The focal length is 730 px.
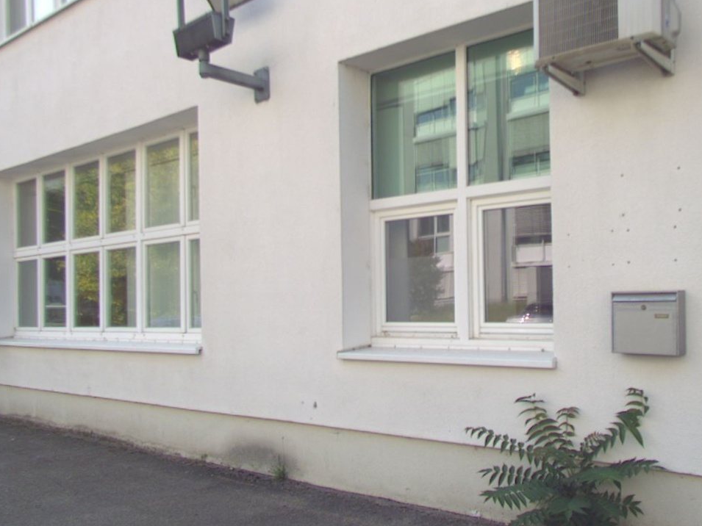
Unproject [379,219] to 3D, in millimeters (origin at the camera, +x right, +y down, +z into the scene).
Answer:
(228, -323, 5651)

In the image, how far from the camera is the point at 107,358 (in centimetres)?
770

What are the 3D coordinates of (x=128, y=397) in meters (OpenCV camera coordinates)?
(-2.18, 1.29, 7.38)

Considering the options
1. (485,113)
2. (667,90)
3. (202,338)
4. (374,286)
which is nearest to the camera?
(667,90)

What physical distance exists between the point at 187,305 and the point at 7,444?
393 cm

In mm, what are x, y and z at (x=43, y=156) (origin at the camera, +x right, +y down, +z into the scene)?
(-3511, -1180, 8788)

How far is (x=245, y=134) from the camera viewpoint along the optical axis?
621cm

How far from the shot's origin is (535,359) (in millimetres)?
4511

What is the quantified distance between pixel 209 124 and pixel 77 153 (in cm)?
285

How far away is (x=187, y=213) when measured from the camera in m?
7.32

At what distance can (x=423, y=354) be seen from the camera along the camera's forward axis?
5.09 meters

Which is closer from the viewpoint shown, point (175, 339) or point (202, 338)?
point (202, 338)

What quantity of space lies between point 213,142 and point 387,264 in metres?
2.01

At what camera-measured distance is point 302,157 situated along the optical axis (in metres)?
5.69

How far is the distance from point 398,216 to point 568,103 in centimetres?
174

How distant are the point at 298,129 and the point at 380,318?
60.6 inches

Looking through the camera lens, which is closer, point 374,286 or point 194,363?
point 374,286

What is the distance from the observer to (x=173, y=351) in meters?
6.75

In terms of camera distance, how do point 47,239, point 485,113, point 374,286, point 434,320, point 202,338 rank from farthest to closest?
point 47,239 > point 202,338 > point 374,286 > point 434,320 > point 485,113

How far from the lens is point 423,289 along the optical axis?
5318 millimetres

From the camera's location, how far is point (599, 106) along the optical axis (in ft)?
13.2

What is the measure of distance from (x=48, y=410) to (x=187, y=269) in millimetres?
2808
